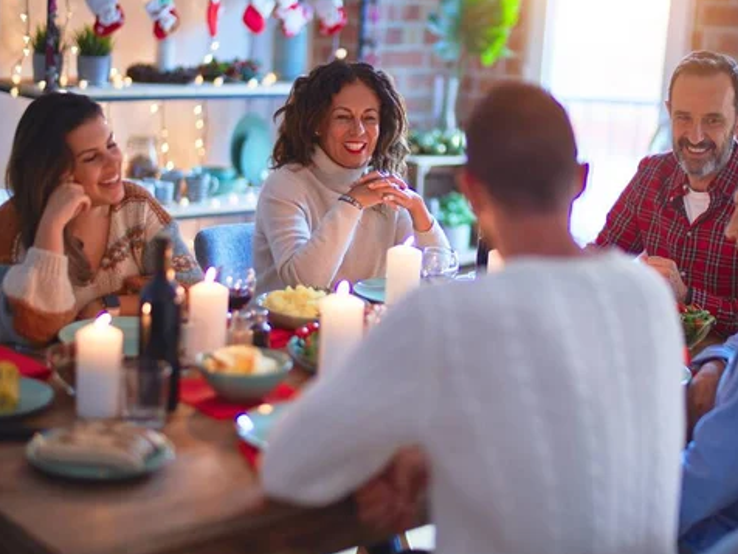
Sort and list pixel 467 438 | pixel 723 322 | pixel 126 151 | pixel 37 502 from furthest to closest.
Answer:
pixel 126 151, pixel 723 322, pixel 37 502, pixel 467 438

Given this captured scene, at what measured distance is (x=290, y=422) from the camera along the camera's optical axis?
1352 mm

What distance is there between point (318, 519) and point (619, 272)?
0.53 meters

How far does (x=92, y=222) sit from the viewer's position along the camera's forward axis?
97.7 inches

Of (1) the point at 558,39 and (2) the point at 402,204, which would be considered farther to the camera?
(1) the point at 558,39

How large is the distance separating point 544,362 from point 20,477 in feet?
2.42

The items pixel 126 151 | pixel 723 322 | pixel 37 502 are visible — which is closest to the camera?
pixel 37 502

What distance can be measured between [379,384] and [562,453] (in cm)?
20

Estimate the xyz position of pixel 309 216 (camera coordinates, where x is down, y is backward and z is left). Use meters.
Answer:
(-0.15, -2.94, 0.14)

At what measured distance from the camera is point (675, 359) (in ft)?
4.53

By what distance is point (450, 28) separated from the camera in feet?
15.5

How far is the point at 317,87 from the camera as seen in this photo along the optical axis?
116 inches

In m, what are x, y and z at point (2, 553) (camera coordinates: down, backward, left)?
(0.34, -1.54, 0.46)

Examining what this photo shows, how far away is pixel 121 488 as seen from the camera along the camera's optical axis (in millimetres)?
1580

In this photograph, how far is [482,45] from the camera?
4686 millimetres

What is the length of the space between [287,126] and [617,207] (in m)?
0.85

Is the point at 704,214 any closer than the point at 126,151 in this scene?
Yes

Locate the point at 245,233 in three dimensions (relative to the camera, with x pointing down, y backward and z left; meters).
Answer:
(-0.11, -3.05, 0.31)

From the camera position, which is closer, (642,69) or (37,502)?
(37,502)

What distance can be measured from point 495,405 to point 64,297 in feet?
3.84

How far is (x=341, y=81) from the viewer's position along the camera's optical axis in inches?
116

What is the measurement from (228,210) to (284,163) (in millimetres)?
1432

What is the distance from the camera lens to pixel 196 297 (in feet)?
6.94
